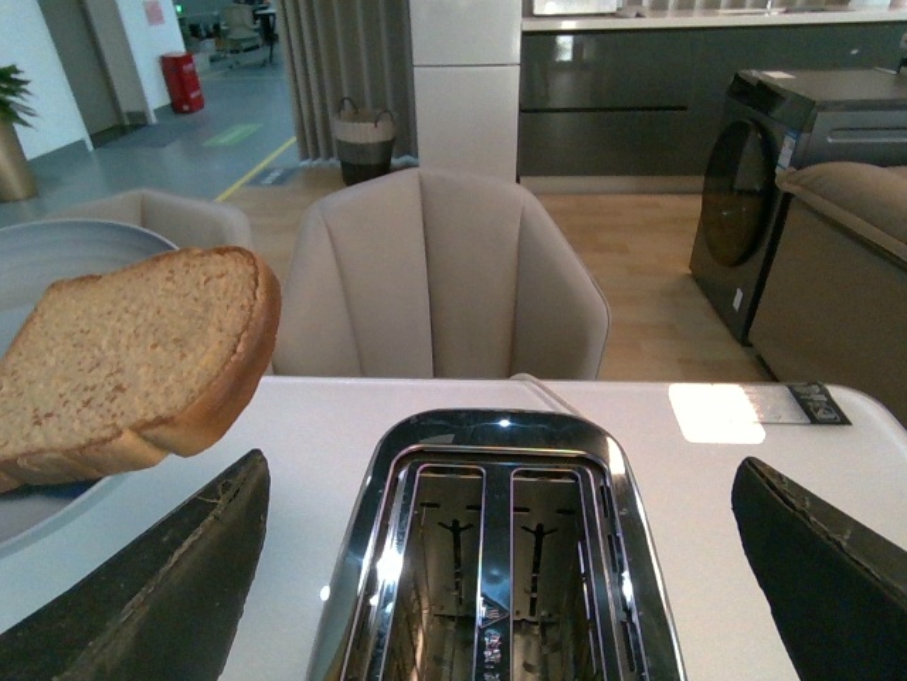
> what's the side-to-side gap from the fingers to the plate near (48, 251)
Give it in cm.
22.7 left
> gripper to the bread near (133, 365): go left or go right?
left
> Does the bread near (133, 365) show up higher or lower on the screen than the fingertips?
higher
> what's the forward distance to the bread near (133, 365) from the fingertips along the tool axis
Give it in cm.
10.6
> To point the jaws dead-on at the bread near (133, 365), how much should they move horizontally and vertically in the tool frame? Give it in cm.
13.1 left / 4.4 down
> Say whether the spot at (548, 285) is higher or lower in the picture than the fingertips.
higher
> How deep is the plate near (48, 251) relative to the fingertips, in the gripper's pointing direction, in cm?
21.0
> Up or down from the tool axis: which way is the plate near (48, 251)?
down
